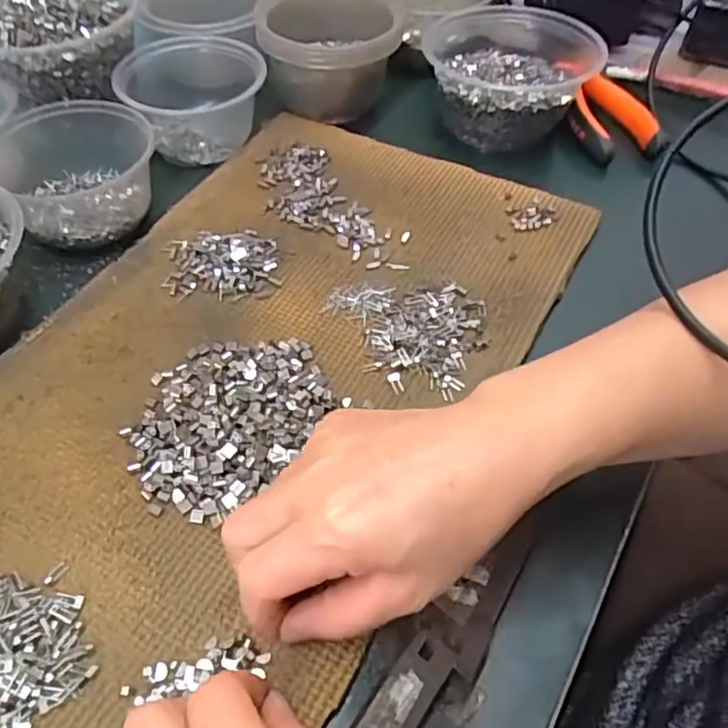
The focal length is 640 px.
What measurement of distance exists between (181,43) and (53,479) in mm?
382

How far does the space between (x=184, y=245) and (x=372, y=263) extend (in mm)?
127

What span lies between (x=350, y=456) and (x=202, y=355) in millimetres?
160

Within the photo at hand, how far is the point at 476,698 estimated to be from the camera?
0.265m

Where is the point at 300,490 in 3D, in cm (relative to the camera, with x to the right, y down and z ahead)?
(-2.5, 4.9, 23.9)

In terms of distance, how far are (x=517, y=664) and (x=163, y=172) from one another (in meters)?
0.426

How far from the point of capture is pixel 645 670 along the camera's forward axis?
1.160 feet

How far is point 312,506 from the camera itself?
0.230m

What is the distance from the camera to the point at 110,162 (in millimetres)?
538

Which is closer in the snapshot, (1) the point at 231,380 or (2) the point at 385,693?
(2) the point at 385,693

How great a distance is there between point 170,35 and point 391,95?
0.641 feet

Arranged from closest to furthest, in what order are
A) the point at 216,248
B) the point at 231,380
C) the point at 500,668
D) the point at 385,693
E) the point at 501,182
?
the point at 385,693, the point at 500,668, the point at 231,380, the point at 216,248, the point at 501,182

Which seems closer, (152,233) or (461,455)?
(461,455)

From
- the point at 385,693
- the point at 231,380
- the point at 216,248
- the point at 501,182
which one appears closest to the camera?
the point at 385,693

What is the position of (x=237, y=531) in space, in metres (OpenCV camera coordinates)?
(-0.051, 0.067, 0.248)

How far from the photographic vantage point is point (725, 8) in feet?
1.896

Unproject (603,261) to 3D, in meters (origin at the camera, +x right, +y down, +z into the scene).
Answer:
(0.201, -0.086, 0.570)

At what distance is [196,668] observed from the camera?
25.5 cm

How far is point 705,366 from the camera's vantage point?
10.50 inches

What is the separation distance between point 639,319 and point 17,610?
302mm

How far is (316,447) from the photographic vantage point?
0.248 m

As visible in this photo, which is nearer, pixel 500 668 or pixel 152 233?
pixel 500 668

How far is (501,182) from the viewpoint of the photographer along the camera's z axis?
485 millimetres
